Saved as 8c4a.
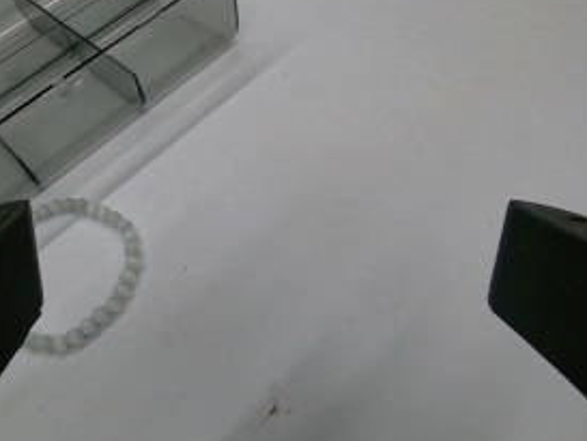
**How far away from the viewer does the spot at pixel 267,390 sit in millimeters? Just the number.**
151

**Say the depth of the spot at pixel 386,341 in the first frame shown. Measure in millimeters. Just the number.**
159

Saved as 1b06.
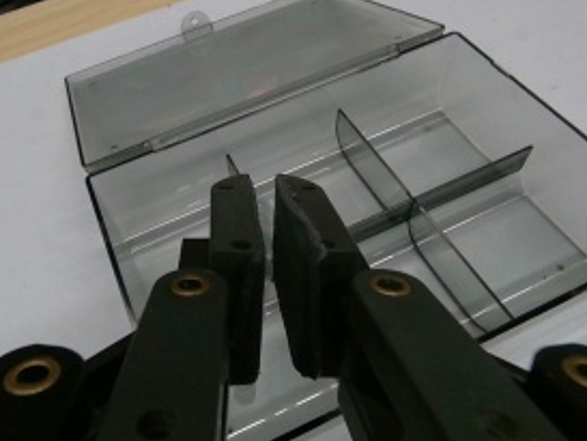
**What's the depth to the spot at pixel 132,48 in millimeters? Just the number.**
293

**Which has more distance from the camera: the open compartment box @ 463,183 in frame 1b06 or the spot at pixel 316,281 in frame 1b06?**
open compartment box @ 463,183 in frame 1b06

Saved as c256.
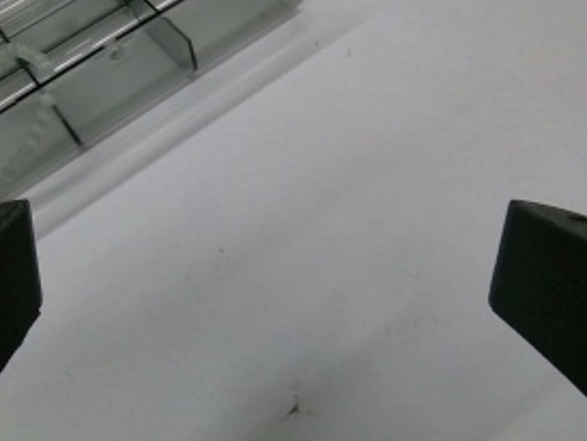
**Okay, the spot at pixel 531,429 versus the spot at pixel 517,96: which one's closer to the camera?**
spot at pixel 531,429

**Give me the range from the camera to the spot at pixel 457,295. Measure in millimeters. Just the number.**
161

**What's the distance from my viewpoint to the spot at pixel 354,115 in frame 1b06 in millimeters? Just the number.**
242

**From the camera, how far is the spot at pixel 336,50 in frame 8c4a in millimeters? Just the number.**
230

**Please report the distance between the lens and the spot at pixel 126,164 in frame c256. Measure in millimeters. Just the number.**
186

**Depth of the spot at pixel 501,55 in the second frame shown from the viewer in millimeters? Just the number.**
283

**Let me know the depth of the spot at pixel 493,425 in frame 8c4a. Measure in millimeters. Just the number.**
147

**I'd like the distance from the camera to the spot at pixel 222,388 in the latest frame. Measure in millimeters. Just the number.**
148

